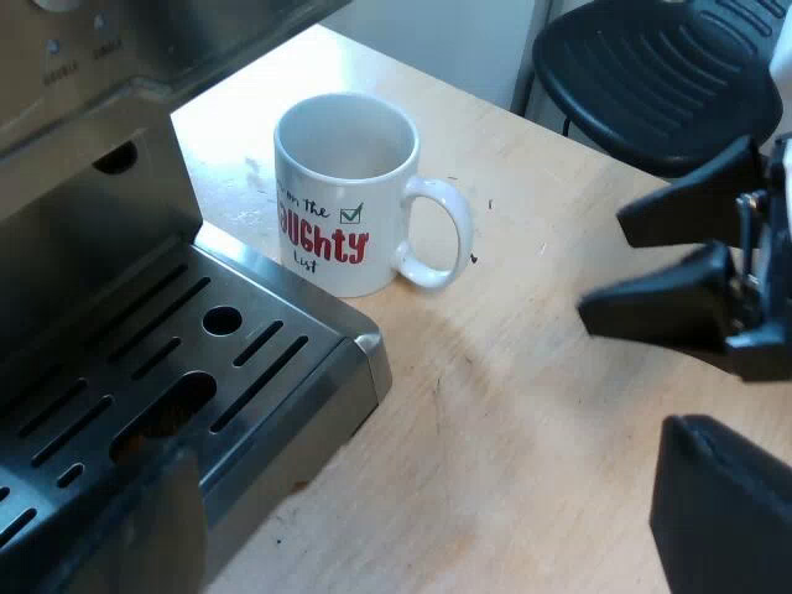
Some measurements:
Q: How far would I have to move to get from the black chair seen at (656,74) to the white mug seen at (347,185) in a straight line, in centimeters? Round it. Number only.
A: 79
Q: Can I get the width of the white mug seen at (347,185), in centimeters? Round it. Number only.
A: 10
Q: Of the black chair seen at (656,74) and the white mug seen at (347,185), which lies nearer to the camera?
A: white mug
